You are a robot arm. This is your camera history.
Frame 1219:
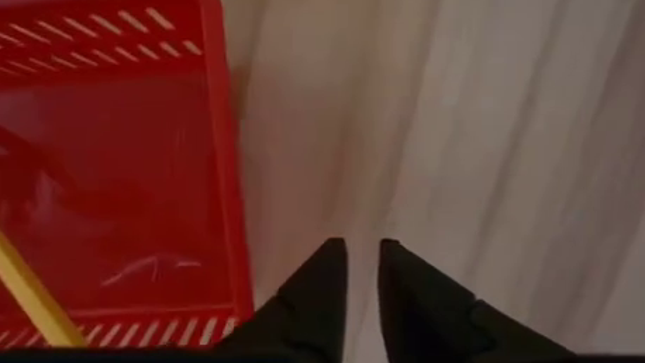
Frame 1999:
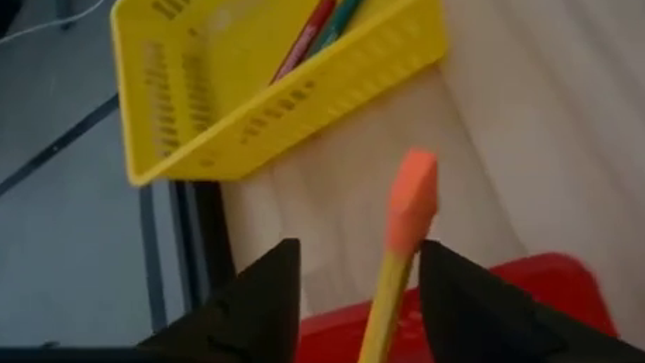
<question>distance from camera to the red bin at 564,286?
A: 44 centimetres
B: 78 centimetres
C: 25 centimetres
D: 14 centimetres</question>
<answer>D</answer>
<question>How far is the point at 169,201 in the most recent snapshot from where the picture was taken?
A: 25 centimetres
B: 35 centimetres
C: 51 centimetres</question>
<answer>A</answer>
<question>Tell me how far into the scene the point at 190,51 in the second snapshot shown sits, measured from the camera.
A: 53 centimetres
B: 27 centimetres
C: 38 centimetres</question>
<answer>B</answer>
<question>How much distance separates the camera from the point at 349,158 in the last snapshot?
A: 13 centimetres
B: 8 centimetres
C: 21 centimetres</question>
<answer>C</answer>
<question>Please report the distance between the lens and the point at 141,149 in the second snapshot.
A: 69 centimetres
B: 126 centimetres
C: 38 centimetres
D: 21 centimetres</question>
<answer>D</answer>
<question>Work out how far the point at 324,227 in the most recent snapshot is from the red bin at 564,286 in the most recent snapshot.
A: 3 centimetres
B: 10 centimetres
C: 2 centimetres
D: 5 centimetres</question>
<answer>B</answer>
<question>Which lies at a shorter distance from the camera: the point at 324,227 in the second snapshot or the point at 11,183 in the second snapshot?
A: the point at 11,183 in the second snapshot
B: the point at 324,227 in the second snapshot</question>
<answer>B</answer>
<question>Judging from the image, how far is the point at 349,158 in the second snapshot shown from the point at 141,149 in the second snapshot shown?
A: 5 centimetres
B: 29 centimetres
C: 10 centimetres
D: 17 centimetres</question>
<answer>C</answer>
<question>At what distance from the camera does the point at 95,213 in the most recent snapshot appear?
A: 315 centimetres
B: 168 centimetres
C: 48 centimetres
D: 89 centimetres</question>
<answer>B</answer>
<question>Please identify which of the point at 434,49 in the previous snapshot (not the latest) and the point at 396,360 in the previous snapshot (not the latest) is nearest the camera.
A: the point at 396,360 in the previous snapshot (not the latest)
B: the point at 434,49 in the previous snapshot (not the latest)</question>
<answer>A</answer>
